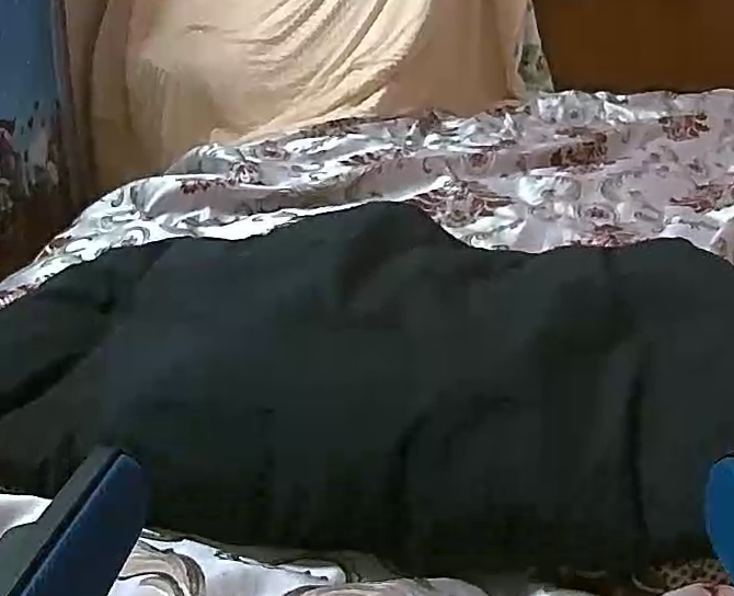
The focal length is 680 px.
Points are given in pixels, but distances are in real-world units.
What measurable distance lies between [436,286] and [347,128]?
1076 mm

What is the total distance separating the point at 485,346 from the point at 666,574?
14.0 centimetres

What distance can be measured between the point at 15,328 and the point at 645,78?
1.893 m

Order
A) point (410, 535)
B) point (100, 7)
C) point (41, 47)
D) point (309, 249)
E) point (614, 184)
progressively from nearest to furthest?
point (410, 535) < point (309, 249) < point (614, 184) < point (41, 47) < point (100, 7)

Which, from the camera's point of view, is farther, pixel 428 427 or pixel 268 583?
pixel 428 427

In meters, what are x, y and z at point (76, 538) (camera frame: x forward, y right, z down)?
(0.088, -0.043, 0.035)

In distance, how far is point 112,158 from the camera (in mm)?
1702

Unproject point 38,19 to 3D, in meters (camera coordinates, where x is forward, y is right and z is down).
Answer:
(1.365, -0.788, -0.642)

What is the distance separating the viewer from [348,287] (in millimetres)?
381

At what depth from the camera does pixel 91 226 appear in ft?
2.801

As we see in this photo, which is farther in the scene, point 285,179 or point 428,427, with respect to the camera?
point 285,179

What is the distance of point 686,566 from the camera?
0.261 meters

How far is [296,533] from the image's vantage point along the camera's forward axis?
300 millimetres

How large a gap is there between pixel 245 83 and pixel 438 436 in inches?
56.39

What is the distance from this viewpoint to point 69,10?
1566 mm

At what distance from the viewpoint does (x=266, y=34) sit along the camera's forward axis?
159.2 cm

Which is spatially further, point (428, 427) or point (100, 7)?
point (100, 7)

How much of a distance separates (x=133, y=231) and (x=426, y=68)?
1.088m

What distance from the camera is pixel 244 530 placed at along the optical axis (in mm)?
305

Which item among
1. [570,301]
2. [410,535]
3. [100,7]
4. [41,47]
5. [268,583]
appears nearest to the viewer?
[268,583]

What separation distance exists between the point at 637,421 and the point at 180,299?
10.75 inches

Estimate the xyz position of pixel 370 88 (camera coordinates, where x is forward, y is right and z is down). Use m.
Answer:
(1.547, 0.005, -0.494)

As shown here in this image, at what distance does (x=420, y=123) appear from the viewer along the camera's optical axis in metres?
1.536
